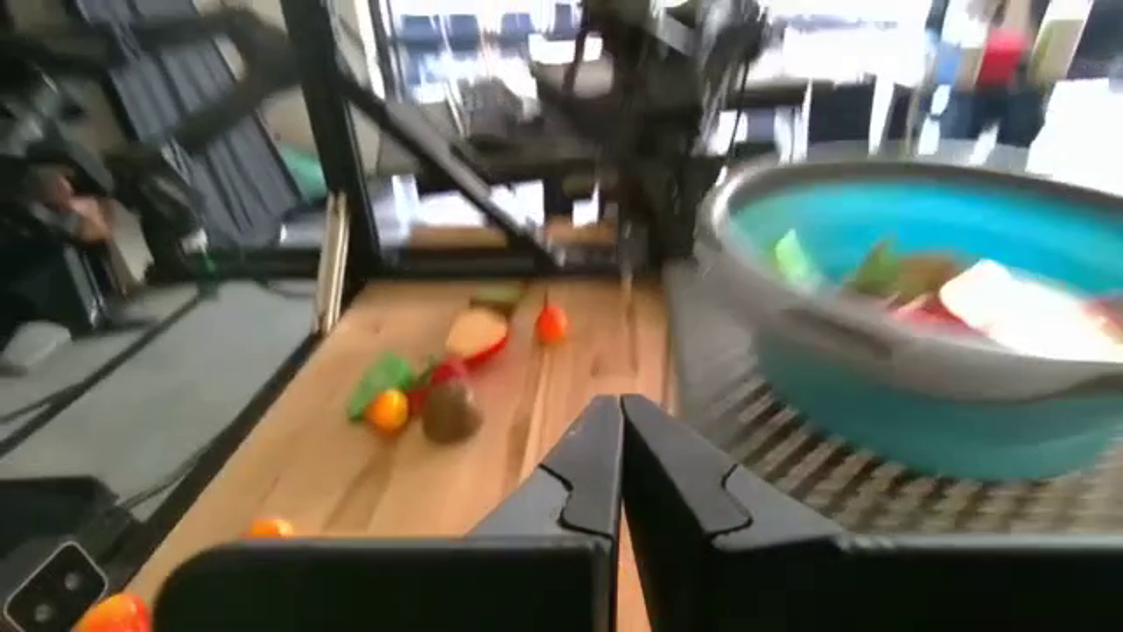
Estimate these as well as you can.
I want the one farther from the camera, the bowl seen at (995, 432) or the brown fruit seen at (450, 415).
Comparing the bowl seen at (995, 432) with the brown fruit seen at (450, 415), the object at greater depth is the brown fruit.
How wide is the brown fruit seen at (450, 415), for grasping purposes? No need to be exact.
The real width of the brown fruit seen at (450, 415) is roughly 43 mm.
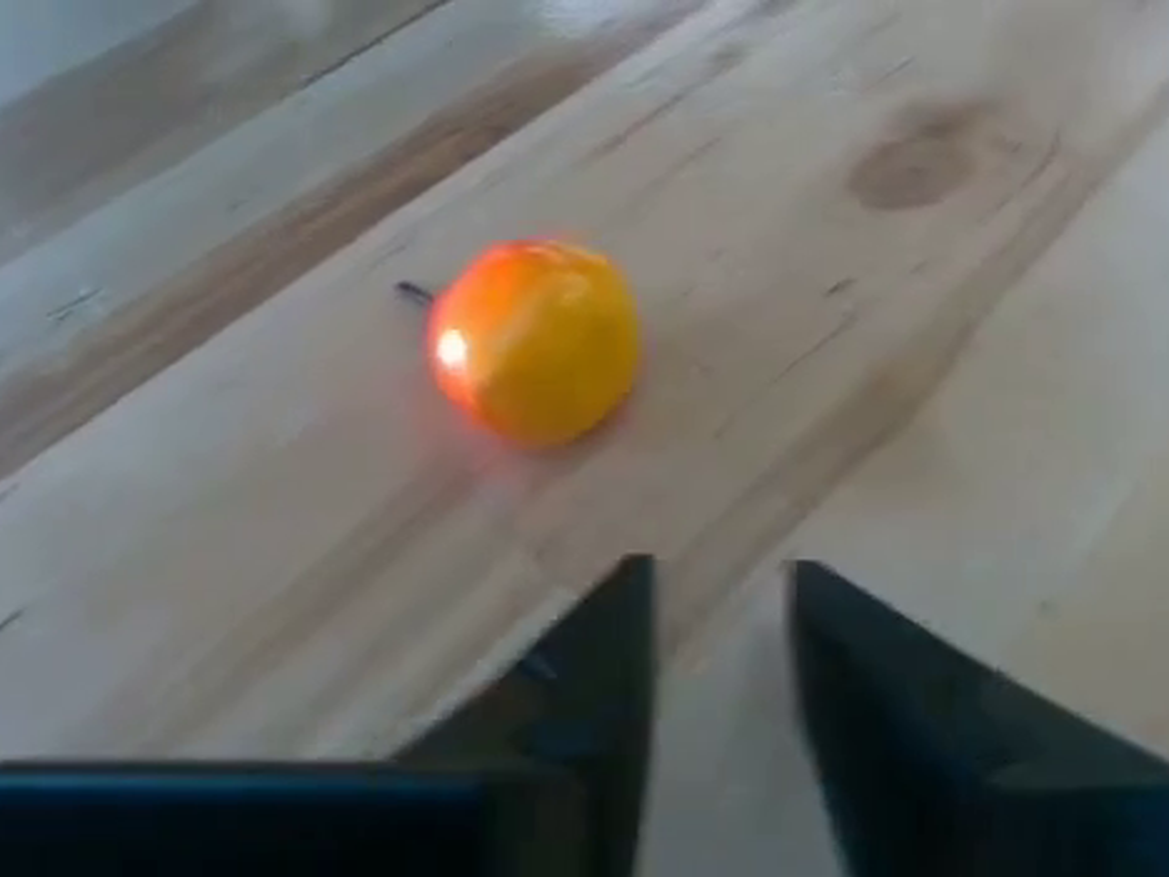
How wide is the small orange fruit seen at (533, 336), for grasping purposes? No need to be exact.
The real width of the small orange fruit seen at (533, 336) is roughly 33 mm.
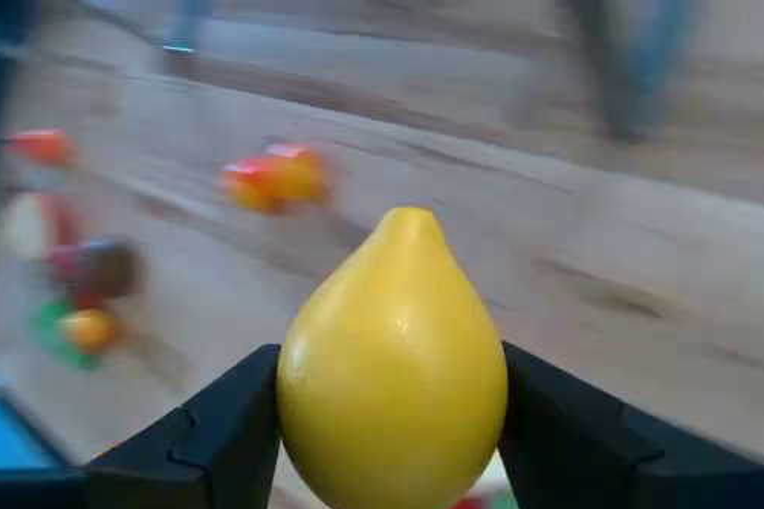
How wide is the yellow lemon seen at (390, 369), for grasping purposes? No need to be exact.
The real width of the yellow lemon seen at (390, 369) is roughly 43 mm.
